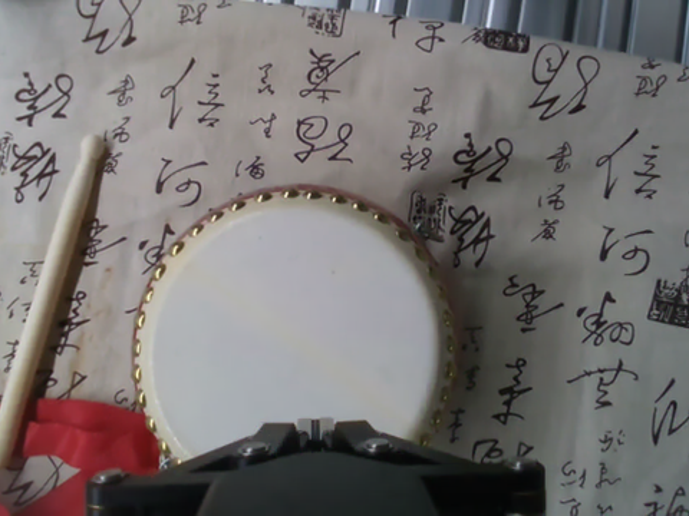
[request] Camera distance of the point at (536,344)?
A: 11.5 centimeters
B: 5.9 centimeters
C: 22.4 centimeters
D: 43.6 centimeters
[reply] D: 43.6 centimeters
[request] Camera distance of the point at (270,179)?
A: 43.9 centimeters
B: 83.5 centimeters
[reply] A: 43.9 centimeters
[request] Camera distance of the point at (669,56)?
A: 45.6 centimeters
B: 10.0 centimeters
C: 21.4 centimeters
[reply] A: 45.6 centimeters
[request] Camera distance of the point at (23,257)?
A: 4.1 centimeters
B: 19.7 centimeters
C: 9.0 centimeters
D: 43.4 centimeters
[reply] D: 43.4 centimeters
[request] Camera distance of the point at (629,175)?
A: 12.5 centimeters
B: 44.1 centimeters
C: 82.6 centimeters
D: 23.5 centimeters
[reply] B: 44.1 centimeters
